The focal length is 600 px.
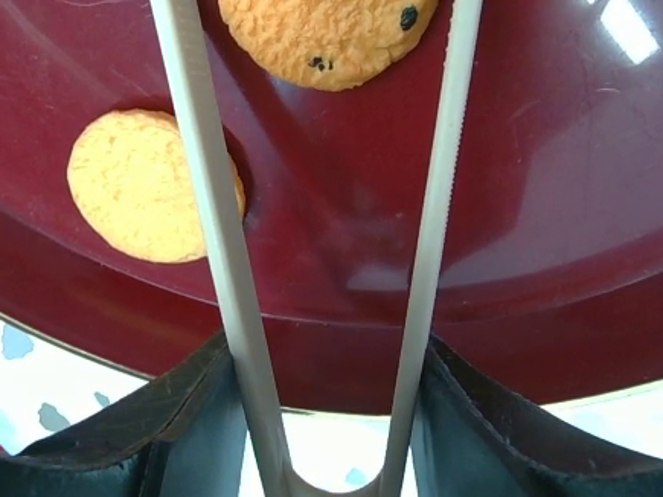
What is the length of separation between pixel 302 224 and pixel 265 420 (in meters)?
0.048

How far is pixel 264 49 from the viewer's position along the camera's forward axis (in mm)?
113

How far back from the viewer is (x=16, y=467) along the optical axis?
0.041m

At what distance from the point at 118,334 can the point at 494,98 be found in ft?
0.368

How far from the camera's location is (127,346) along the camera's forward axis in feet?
0.523

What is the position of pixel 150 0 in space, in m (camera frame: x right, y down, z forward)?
(-0.037, -0.051, 0.123)

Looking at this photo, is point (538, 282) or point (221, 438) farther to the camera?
point (538, 282)

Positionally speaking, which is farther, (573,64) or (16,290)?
(16,290)

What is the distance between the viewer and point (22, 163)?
5.99 inches

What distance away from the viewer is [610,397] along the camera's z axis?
13.2 centimetres

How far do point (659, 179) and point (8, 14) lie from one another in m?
0.144

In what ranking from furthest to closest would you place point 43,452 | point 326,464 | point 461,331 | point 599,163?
point 326,464 → point 461,331 → point 599,163 → point 43,452

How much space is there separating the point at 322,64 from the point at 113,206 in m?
0.066

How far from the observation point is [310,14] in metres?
0.107

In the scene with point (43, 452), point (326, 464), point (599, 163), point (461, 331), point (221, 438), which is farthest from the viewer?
point (326, 464)

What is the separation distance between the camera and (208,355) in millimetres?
116

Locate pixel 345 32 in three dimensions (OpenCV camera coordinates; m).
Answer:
(0.002, -0.039, 0.109)

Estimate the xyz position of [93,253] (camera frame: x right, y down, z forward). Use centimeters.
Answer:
(-6.5, 0.1, 16.5)

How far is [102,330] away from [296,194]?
0.066m

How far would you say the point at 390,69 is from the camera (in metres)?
0.122

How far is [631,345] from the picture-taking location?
0.439 ft

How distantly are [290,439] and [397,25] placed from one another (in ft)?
0.478

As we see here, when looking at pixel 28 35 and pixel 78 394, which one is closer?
pixel 28 35
